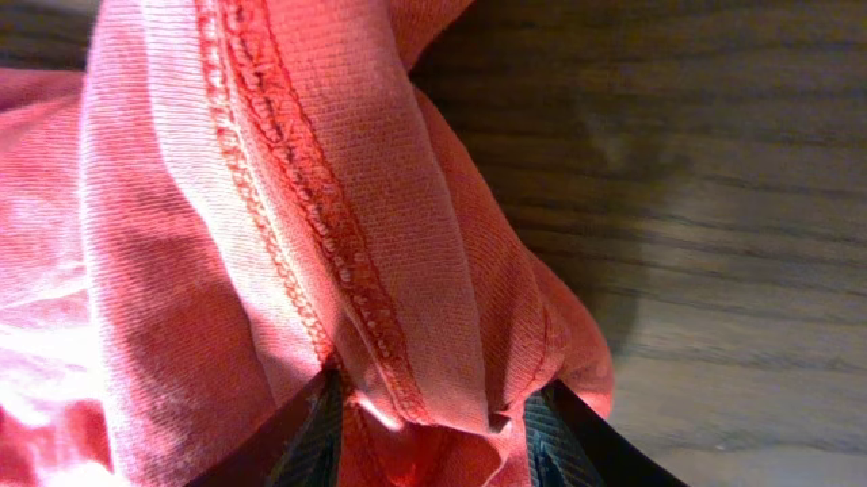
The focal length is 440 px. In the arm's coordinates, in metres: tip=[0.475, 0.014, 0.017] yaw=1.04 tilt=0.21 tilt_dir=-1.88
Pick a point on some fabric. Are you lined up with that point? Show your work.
Fabric: pixel (260, 238)
Going straight down, the gripper lands at: (428, 402)
Error right in the picture ≈ -0.033 m
Error up in the picture ≈ 0.036 m
Picture right, in the arm's axes = (cos(yaw), sin(yaw)) = (cos(1.04), sin(1.04)) = (0.506, 0.862)
Picture up, in the arm's axes = (-sin(yaw), cos(yaw)) = (-0.862, 0.506)
Move = error right · picture right + error up · picture up = -0.033 · (0.506, 0.862) + 0.036 · (-0.862, 0.506) = (-0.048, -0.010) m
Goal = tip + move = (0.475, 0.014) + (-0.048, -0.010) = (0.427, 0.004) m
Distance to move = √((-0.048)² + (-0.010)²) = 0.049 m
Lined up (within 0.02 m)? 0.049 ≥ 0.02, so no
